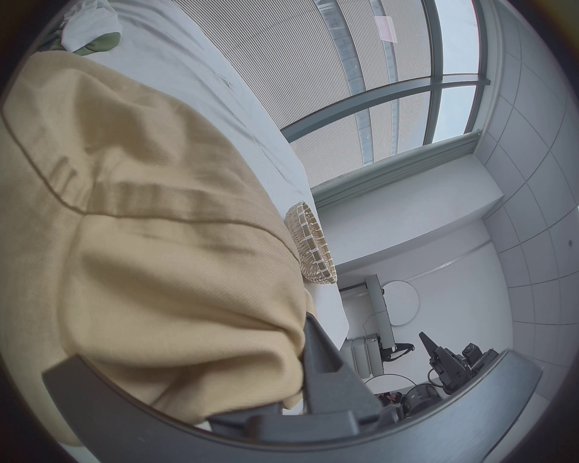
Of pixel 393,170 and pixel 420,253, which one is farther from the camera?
pixel 420,253
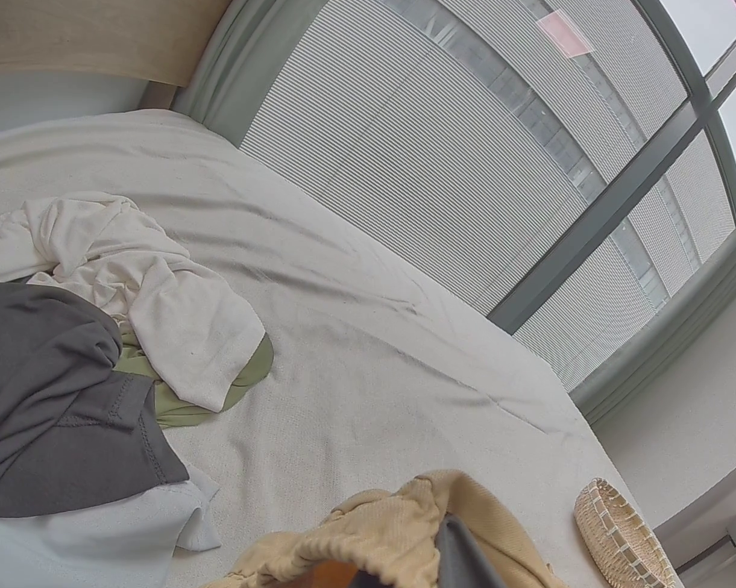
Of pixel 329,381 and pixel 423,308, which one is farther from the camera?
pixel 423,308
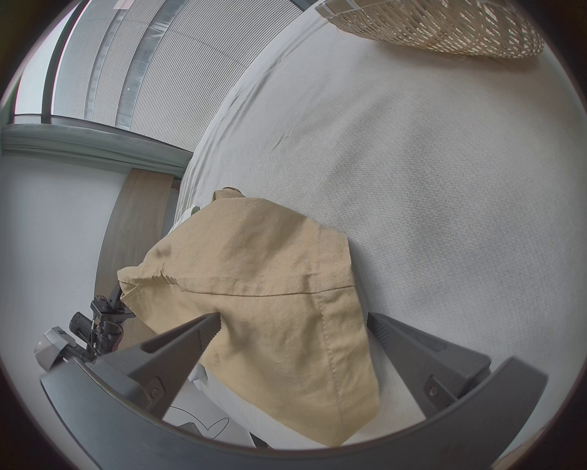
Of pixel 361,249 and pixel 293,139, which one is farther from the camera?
pixel 293,139
